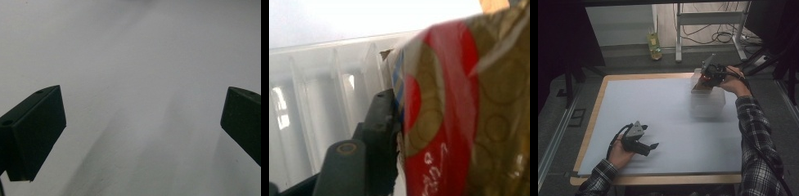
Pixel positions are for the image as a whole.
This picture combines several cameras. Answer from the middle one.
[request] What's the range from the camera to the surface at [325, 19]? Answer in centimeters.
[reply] Approx. 21.3 cm.
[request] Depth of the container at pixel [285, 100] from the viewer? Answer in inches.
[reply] Approx. 7.6 in.
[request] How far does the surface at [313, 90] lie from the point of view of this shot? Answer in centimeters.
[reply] Approx. 19.9 cm.
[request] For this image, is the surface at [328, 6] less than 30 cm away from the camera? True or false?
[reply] True.
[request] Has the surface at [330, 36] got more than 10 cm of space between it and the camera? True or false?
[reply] True.
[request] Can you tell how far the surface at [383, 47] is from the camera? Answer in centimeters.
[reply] Approx. 16.7 cm.
